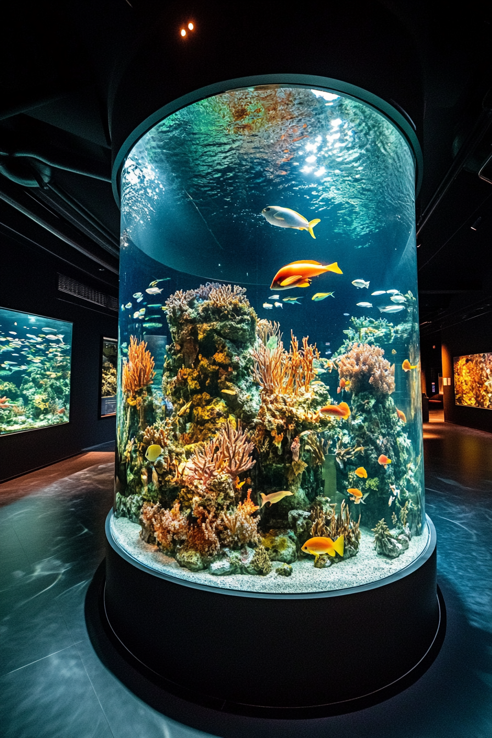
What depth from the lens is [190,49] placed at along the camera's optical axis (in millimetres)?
2217

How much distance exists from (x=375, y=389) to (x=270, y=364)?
0.98 metres

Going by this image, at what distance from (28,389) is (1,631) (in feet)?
19.3

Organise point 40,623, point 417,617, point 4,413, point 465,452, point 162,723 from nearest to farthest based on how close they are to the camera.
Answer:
1. point 162,723
2. point 417,617
3. point 40,623
4. point 4,413
5. point 465,452

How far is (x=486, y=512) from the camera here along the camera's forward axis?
16.3 feet

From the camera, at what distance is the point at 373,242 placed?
105 inches

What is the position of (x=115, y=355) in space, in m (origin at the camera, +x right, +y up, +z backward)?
(-4.50, 0.46, -11.04)

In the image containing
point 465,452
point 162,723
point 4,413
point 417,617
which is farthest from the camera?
point 465,452

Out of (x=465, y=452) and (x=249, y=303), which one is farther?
(x=465, y=452)

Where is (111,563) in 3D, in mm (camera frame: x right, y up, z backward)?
(-1115, -1611, -2658)

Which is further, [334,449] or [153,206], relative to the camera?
[153,206]

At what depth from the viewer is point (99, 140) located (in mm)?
4113

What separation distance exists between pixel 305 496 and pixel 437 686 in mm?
1418

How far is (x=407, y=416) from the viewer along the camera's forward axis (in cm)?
269

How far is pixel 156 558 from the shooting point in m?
2.40

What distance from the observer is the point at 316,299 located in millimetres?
2562

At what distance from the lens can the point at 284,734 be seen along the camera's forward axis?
1.79 metres

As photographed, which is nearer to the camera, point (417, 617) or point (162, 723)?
point (162, 723)

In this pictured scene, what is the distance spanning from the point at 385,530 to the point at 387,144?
303 centimetres

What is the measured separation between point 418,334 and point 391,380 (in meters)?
0.64

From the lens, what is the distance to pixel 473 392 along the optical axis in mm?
13023

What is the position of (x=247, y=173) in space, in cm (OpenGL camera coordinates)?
(2, 158, -260)

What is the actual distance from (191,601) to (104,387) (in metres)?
9.38
